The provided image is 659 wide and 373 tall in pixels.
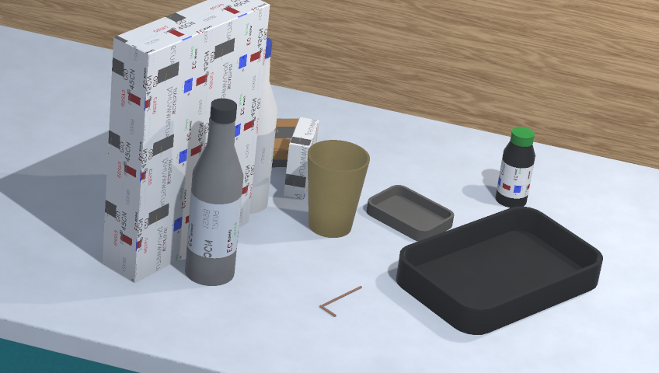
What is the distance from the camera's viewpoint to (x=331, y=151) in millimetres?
2301

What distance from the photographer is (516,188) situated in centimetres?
239.0

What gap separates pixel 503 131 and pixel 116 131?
911mm

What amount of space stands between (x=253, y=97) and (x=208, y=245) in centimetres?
19.2

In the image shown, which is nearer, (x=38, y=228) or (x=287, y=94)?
(x=38, y=228)

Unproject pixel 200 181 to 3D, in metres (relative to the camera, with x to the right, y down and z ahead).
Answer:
(-0.150, -0.006, 2.110)

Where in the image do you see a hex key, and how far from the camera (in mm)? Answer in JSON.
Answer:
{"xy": [336, 298], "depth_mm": 2176}

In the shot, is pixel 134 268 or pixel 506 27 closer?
pixel 134 268

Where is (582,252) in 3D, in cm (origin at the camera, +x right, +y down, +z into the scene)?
(31.7, 8.2, 228.5)

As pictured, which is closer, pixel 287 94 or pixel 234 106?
pixel 234 106

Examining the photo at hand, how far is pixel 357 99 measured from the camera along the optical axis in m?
2.877

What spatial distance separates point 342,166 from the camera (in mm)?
2310

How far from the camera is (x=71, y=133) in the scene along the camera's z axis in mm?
2451

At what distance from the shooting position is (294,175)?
2351 millimetres

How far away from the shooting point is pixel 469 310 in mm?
2130

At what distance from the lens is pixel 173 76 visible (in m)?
2.060

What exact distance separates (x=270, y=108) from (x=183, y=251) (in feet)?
0.686

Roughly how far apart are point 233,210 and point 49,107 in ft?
1.582

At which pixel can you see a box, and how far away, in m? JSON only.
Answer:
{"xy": [176, 123], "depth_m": 2.100}
